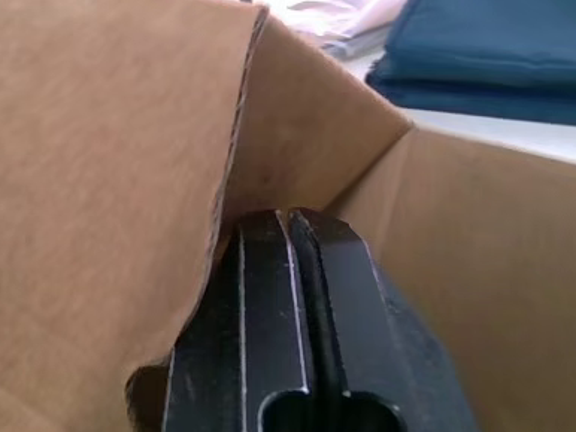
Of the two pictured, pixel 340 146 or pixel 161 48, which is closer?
pixel 161 48

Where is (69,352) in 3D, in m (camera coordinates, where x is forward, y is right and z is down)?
(0.085, -0.033, 0.021)

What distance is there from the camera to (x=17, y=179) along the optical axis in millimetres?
88

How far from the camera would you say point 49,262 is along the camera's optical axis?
86 mm

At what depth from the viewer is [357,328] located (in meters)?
0.07

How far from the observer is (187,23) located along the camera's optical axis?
71 mm

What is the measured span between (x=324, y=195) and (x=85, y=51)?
4.8 cm

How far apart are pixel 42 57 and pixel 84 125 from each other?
0.01 meters

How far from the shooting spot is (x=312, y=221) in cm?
8.3

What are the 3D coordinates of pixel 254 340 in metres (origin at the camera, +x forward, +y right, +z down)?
(0.062, -0.004, 0.013)

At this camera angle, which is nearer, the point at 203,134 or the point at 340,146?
the point at 203,134

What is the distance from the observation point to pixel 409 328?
68 mm

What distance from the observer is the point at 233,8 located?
68 mm

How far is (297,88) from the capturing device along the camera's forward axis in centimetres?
9.1

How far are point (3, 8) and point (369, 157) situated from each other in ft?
0.22

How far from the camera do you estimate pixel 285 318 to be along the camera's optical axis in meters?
0.07

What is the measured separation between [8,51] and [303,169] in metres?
0.05

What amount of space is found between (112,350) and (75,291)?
11mm

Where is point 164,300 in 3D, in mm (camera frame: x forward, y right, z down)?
(74, -16, 11)
